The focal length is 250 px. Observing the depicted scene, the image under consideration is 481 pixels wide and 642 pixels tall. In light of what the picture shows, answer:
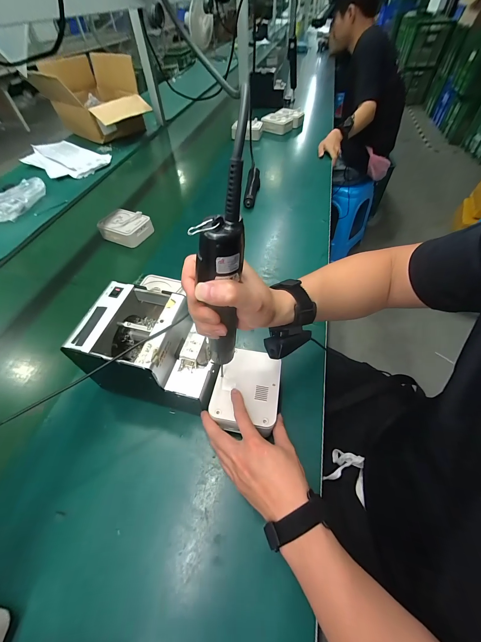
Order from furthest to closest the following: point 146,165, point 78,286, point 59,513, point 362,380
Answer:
point 146,165 > point 78,286 > point 362,380 > point 59,513

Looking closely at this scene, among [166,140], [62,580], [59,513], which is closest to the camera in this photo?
[62,580]

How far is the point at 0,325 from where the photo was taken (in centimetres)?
66.2

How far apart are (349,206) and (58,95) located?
149.8 cm

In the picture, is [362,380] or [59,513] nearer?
[59,513]

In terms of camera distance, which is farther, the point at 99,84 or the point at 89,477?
the point at 99,84

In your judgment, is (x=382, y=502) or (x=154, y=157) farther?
(x=154, y=157)

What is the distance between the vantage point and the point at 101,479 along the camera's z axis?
1.204ft

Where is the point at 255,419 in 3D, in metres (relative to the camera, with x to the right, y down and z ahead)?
(0.020, 0.139, 0.354)

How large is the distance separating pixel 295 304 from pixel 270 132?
3.826 ft

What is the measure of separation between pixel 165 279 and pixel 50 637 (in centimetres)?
51.3

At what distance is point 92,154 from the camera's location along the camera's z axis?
1.021 meters

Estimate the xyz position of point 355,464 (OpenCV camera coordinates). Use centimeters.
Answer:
(20.3, 25.3, 44.4)

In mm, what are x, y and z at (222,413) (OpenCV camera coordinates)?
(-26, 132, 359)

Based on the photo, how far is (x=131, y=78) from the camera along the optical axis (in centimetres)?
120.2

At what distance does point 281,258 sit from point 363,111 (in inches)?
34.99

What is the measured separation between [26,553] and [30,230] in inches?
31.33

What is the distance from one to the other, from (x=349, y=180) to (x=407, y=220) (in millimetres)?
914

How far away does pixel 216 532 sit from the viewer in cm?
33.2

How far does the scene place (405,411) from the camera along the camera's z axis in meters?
0.460

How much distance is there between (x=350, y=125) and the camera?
97.2 cm

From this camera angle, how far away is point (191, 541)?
324 millimetres

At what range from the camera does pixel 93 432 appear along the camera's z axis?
0.403m
